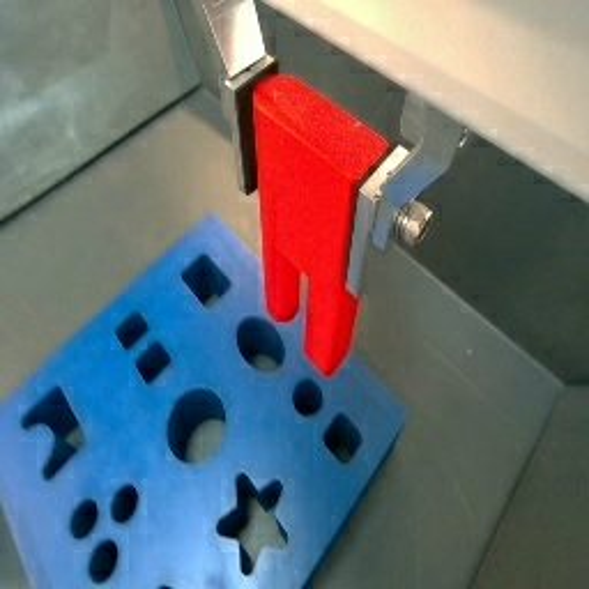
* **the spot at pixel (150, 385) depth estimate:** 274 millimetres
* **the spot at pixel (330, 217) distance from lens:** 119 millimetres
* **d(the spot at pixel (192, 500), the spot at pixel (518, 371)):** 286 millimetres
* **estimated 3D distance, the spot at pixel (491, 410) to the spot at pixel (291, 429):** 178 millimetres
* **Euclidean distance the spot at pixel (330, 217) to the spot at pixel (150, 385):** 208 millimetres
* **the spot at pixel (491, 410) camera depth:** 303 millimetres
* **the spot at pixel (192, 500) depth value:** 236 millimetres
